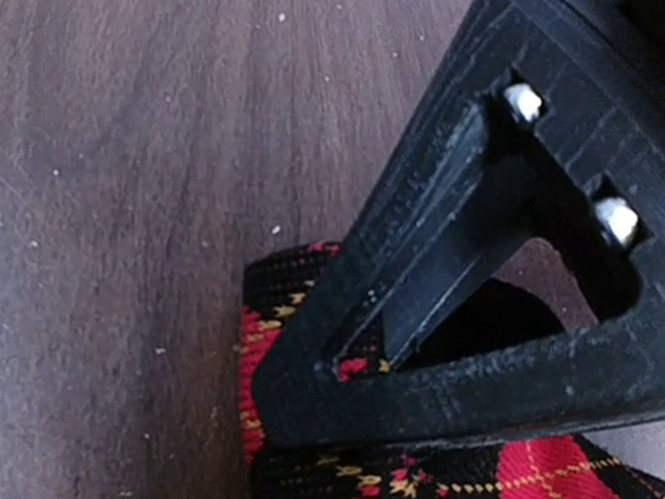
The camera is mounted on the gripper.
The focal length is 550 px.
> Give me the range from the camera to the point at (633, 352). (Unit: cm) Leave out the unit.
5.2
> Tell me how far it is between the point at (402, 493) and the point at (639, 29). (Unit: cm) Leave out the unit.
8.0
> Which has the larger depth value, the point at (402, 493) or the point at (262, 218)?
point at (262, 218)
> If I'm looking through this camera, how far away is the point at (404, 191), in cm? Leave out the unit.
8.1
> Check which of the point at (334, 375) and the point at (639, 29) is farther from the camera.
point at (334, 375)
